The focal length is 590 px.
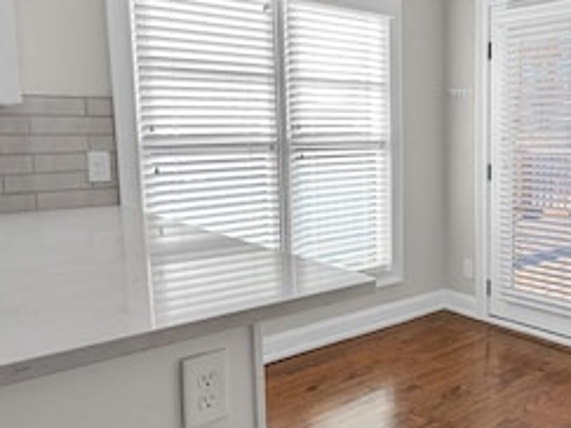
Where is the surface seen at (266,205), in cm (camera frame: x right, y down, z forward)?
(-6, -5, 329)

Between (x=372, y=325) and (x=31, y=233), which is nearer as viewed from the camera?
(x=31, y=233)

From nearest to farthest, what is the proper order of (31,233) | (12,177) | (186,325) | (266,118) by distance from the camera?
1. (186,325)
2. (31,233)
3. (12,177)
4. (266,118)

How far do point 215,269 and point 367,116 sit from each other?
2507 millimetres

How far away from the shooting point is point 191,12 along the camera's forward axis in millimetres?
2990

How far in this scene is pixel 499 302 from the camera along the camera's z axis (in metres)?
3.62

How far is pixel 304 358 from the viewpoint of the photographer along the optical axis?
342 centimetres

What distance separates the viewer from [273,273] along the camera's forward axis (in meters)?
1.21

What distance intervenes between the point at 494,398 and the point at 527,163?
1.44 meters

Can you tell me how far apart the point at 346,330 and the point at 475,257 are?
3.22 ft

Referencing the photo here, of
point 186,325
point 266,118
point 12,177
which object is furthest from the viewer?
point 266,118

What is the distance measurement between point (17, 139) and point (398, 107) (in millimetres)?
2025

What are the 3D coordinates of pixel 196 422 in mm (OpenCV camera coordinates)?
(-136, 355, 1083)

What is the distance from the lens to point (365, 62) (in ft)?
11.6

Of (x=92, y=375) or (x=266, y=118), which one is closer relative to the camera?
(x=92, y=375)

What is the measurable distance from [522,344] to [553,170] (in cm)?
106

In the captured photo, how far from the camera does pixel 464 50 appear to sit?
3.69m

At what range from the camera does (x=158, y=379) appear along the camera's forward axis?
1.06 metres

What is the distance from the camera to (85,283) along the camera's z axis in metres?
1.25

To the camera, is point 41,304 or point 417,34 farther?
point 417,34

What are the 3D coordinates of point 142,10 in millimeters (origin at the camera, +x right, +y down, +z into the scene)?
(-596, -919, 2892)

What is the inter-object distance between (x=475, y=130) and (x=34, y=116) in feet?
7.89

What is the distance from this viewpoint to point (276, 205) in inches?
131
